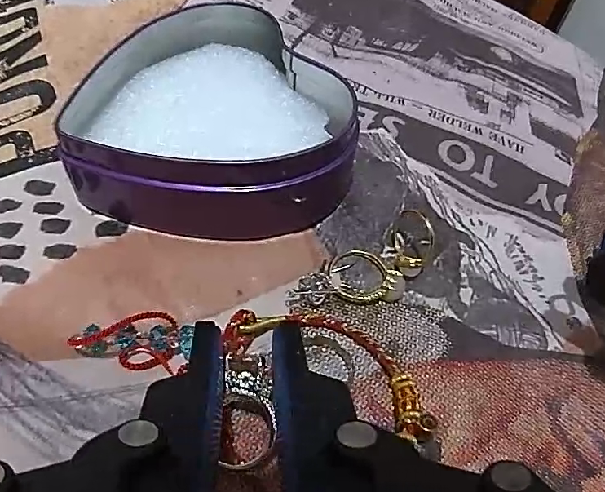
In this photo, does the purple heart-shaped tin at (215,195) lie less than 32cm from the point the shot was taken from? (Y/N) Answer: Y.
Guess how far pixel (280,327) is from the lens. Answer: 11.8cm.
